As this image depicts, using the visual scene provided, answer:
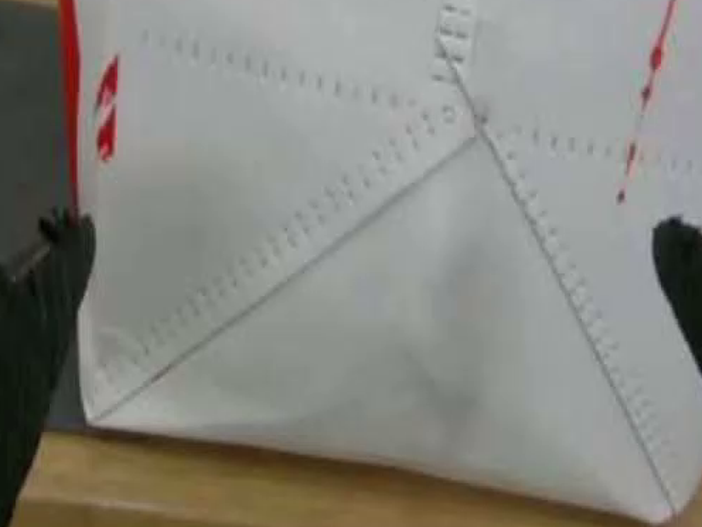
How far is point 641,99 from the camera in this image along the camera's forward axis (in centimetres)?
18.3

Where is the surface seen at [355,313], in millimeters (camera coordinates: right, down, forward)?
(1, 11, 200)

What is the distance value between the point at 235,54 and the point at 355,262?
54 millimetres

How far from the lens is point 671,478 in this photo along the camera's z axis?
0.226 meters

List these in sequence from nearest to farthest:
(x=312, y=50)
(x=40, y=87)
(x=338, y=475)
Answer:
(x=312, y=50), (x=338, y=475), (x=40, y=87)

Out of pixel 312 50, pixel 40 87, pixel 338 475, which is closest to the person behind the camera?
pixel 312 50

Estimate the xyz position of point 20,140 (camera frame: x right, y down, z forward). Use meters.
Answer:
(-0.187, -0.052, 0.379)

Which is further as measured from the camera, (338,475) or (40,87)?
(40,87)

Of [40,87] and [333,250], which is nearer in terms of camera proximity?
[333,250]

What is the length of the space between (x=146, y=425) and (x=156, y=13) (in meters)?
0.095

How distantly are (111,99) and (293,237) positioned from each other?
0.059 m

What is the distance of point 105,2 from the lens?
181 mm

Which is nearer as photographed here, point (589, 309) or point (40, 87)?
point (589, 309)

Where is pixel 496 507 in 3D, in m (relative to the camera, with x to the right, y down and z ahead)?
(0.048, 0.061, 0.232)

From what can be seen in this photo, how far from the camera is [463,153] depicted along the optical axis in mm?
186

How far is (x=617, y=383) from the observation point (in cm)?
20.9

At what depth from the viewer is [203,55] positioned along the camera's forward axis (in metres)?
0.182

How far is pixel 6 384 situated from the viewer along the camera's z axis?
0.094 m

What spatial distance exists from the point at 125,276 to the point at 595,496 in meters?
0.156

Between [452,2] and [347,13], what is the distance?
2.7 centimetres

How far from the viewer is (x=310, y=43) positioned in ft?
0.589

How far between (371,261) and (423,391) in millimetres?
35

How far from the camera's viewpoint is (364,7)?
6.93 inches
